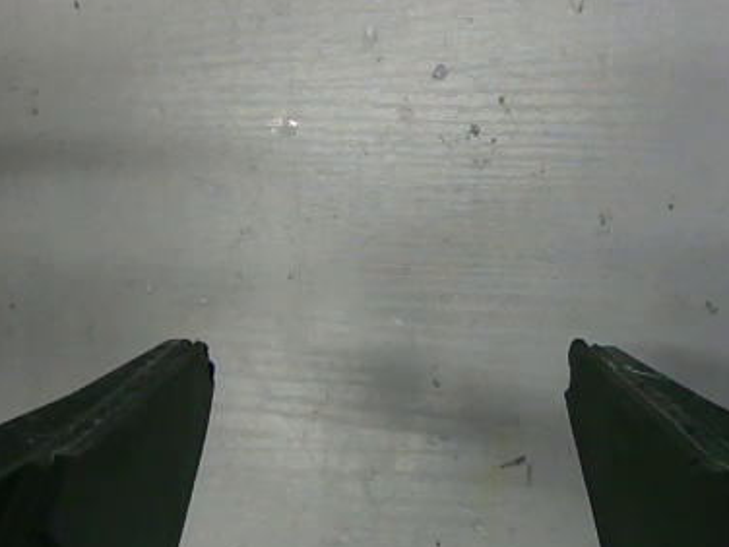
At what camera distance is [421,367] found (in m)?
0.199

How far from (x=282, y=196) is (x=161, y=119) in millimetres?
43

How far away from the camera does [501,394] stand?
0.194 m

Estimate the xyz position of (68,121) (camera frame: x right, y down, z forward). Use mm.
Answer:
(-87, -45, 225)

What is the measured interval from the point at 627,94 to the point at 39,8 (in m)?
0.170

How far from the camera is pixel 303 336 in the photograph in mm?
208

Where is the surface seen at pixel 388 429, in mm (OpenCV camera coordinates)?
(7, 41, 203)

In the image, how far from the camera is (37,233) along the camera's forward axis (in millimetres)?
230

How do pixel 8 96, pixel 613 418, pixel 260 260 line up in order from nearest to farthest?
1. pixel 613 418
2. pixel 260 260
3. pixel 8 96

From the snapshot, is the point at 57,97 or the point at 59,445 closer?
the point at 59,445

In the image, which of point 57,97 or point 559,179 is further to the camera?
point 57,97

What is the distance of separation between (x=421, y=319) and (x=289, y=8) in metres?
0.090

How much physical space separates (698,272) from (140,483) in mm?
133

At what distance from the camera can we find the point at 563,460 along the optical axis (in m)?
0.191

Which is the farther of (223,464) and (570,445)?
(223,464)

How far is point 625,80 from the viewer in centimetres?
18.0

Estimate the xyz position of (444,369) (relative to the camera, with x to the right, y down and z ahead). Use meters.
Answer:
(0.021, 0.024, 0.198)

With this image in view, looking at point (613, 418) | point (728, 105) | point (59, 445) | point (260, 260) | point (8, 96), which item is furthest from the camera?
point (8, 96)

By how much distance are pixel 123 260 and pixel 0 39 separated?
0.079 m

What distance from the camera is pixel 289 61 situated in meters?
0.204

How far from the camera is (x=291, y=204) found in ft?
0.677

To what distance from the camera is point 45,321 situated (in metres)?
0.231

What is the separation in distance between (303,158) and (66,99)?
0.077m
